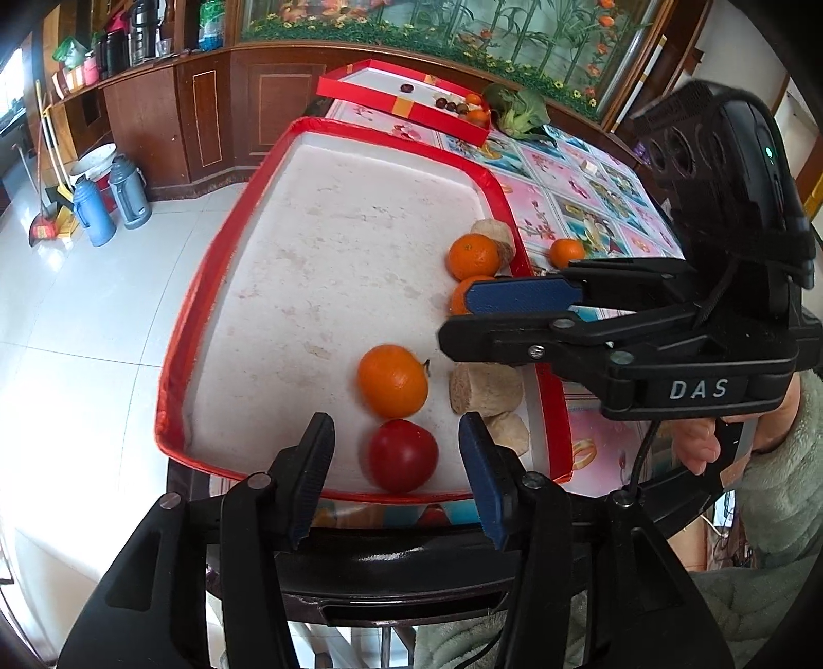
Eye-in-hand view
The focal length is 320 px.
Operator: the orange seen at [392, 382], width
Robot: roughly 3.6 cm
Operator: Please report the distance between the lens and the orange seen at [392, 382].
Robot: roughly 14.1 cm
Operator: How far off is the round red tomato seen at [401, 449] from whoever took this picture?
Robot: roughly 12.6 cm
